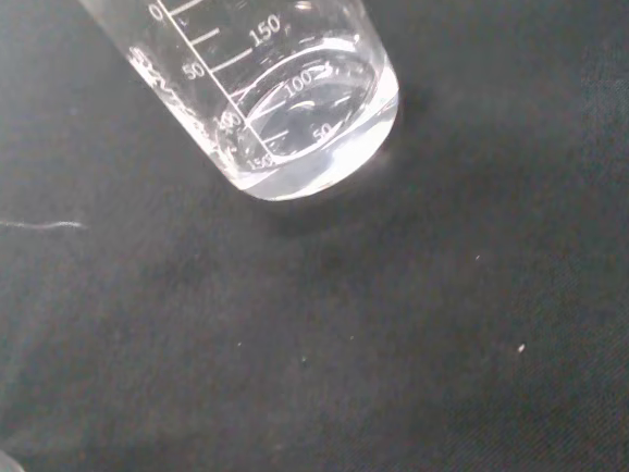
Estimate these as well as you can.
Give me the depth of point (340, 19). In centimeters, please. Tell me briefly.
Somewhere near 18.6 centimeters.

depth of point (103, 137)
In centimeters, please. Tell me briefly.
The camera is 29.0 centimeters from point (103, 137).

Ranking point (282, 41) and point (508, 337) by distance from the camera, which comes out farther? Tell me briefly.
It would be point (282, 41).

